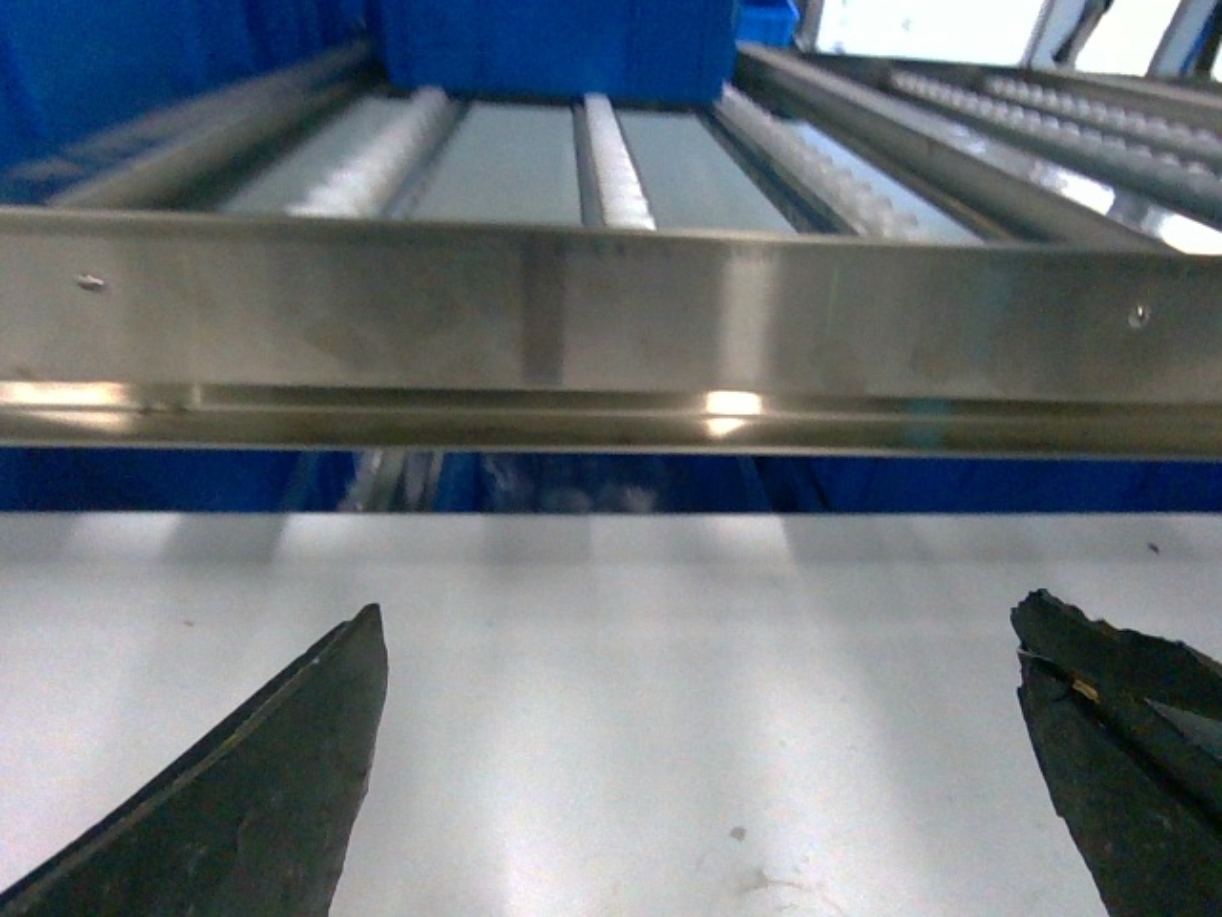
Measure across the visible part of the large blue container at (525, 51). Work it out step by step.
True size ≈ 32.6 cm
Endpoints: (382, 51), (734, 51)
Size in the image = 734 - 382 = 352 px
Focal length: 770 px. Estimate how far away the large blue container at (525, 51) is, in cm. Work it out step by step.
Depth = focal length · true size / size in the image = 770 · 32.6 / 352 = 71.3 cm
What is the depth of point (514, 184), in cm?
56.9
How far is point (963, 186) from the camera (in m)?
0.492
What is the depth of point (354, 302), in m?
0.287
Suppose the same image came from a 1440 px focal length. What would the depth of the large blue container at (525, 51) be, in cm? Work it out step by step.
Depth = focal length · true size / size in the image = 1440 · 32.6 / 352 = 133.4 cm
